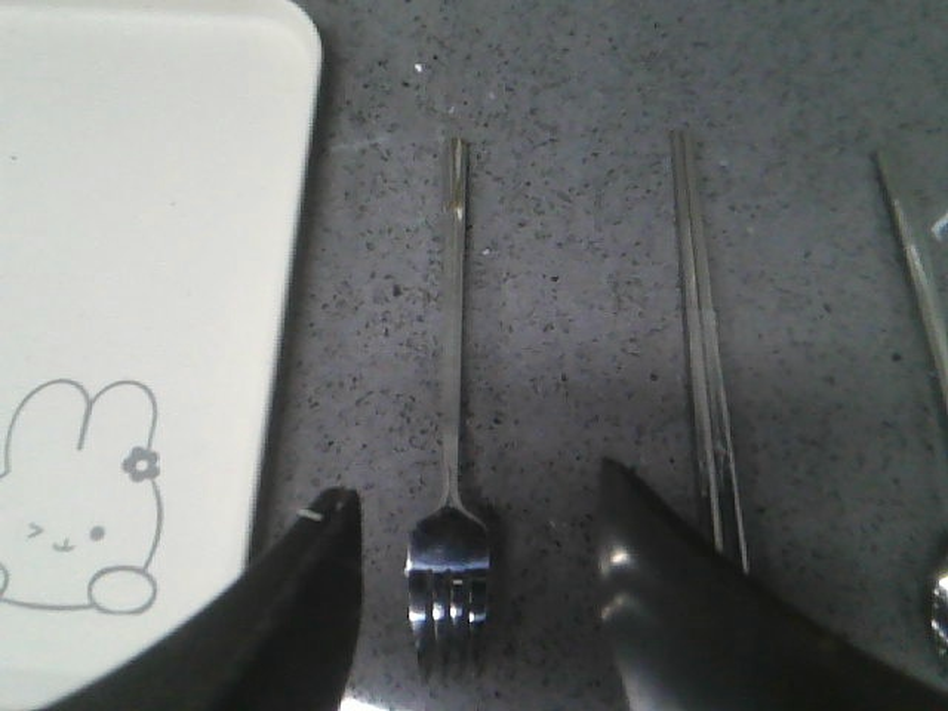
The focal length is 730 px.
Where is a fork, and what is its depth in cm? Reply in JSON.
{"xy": [449, 548], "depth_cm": 22.1}
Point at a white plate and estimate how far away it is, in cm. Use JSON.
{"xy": [156, 119], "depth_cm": 27.9}
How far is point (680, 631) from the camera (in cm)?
7.6
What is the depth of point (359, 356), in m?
0.25
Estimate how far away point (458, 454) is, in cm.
24.0
